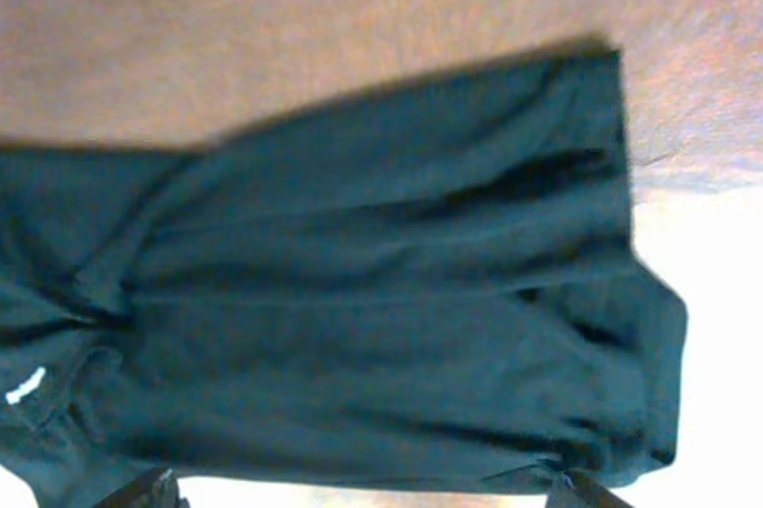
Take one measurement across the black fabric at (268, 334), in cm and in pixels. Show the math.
Actual size ≈ 26.1 cm
Endpoints: (243, 135), (288, 480)
Apparent size = √((288 - 243)² + (480 - 135)²) = 348 px
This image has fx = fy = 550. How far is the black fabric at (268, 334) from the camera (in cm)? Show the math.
Distance = focal length × actual size / apparent size = 550 × 26.1 / 348 = 41.2 cm
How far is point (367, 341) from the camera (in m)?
0.39
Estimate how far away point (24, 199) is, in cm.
42.5
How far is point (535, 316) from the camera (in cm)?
33.8
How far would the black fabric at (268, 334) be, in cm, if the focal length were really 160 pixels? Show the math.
Distance = focal length × actual size / apparent size = 160 × 26.1 / 348 = 12.0 cm
